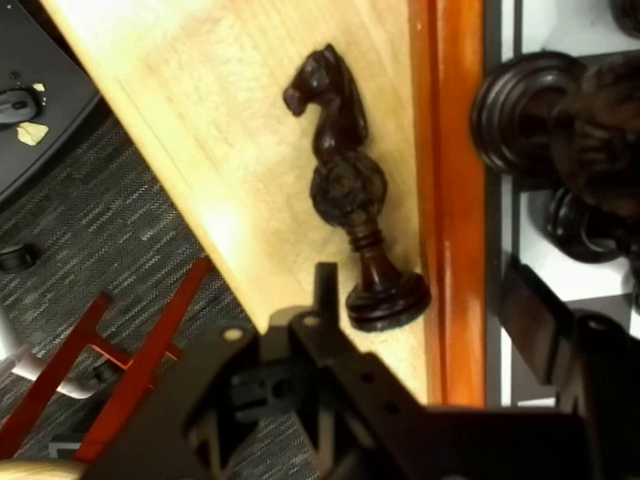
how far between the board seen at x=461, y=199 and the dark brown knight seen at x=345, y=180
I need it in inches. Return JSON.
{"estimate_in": 1.6}
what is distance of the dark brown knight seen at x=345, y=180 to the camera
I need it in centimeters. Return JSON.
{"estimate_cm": 14.9}
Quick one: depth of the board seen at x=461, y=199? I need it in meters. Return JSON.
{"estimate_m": 0.160}
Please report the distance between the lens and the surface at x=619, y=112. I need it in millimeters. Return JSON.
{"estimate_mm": 90}
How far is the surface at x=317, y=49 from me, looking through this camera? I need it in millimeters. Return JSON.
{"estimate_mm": 158}
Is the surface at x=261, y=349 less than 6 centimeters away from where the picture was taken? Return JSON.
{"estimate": false}
